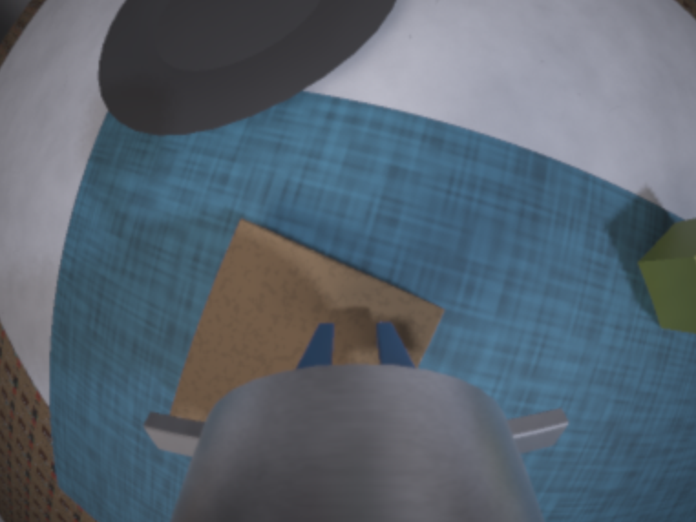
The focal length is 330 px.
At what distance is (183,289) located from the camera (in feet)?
0.53

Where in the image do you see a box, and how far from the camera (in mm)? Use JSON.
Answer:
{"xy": [284, 314], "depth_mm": 128}

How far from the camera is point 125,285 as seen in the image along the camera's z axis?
0.17 meters

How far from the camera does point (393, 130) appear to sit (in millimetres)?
151

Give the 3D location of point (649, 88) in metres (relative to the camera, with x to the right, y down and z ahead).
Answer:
(0.202, -0.111, 0.133)

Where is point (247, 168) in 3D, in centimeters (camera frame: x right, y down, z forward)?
(-5.1, -4.6, 15.9)

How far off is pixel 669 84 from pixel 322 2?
25.0 centimetres

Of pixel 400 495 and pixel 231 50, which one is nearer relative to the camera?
pixel 400 495

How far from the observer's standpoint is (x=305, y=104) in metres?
0.16

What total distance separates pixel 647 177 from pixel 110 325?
335mm

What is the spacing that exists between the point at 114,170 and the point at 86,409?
0.17m

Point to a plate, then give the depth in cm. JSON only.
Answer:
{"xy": [247, 19], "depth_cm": 16.1}

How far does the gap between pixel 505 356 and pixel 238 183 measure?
0.16 m

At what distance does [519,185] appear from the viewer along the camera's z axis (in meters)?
0.14

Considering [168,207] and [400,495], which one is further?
[168,207]

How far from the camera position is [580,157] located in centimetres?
14.0

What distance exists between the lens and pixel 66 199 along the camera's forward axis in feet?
0.58

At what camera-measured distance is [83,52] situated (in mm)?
188
